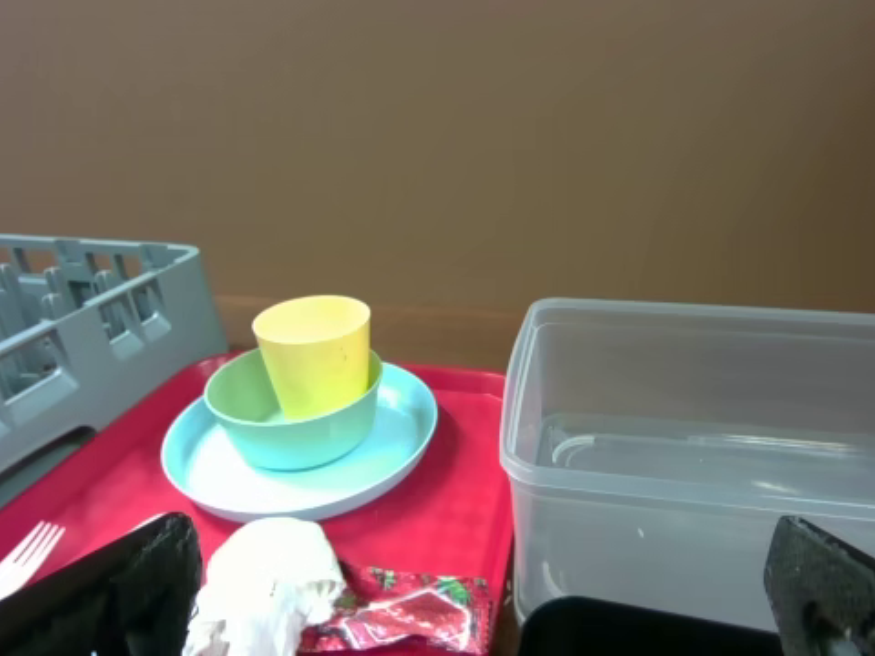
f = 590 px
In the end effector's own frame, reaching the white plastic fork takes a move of 25.1 centimeters left, 17.7 centimeters down and 15.4 centimeters forward.
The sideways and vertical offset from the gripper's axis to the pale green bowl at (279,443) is 12.6 centimeters left and 14.4 centimeters down.
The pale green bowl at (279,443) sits 29.6 centimeters from the gripper's fingertips.
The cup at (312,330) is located 31.8 centimeters from the end effector's fingertips.
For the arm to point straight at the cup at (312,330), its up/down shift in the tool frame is 9.4 centimeters down.
